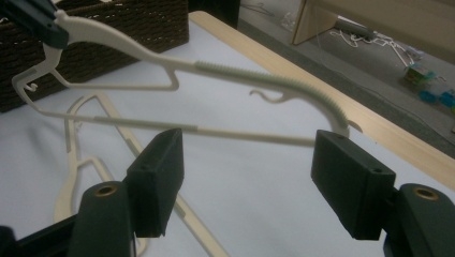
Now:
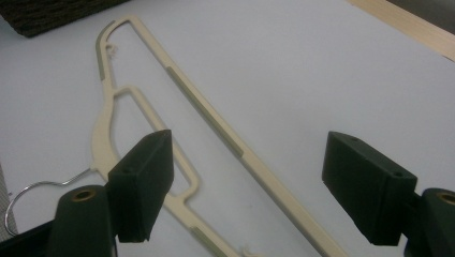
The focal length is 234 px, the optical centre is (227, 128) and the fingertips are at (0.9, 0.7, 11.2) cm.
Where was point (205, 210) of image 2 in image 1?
out of view
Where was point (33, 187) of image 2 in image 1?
out of view
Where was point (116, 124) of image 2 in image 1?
[78, 193]
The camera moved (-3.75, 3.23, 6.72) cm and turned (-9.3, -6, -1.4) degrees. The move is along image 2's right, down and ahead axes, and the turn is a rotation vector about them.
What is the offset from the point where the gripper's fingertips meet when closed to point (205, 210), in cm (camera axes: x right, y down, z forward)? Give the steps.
In image 1: out of view, so can't triangulate
Depth ≈ 20.3 cm
Right of the camera = (x − centre x) × depth / focal length = (205 − 227) × 20.3 / 234 = -1.9 cm
Down from the camera = (y − centre y) × depth / focal length = (210 − 128) × 20.3 / 234 = 7.1 cm
From the fingertips = (right, down, depth) − fingertips = (-1.9, 7.1, 20.3) − (0.9, 0.7, 11.2) = (-2.8, 6.4, 9.1) cm
Would the fingertips close on that exact spot? no
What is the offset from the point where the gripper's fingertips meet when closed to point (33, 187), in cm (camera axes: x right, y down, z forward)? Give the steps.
In image 1: out of view, so can't triangulate
Depth ≈ 21.4 cm
Right of the camera ≈ -17.9 cm
Down from the camera ≈ 5.5 cm
From the fingertips = (right, down, depth) − fingertips = (-17.9, 5.5, 21.4) − (0.9, 0.7, 11.2) = (-18.8, 4.8, 10.2) cm
Would the fingertips close on that exact spot? no
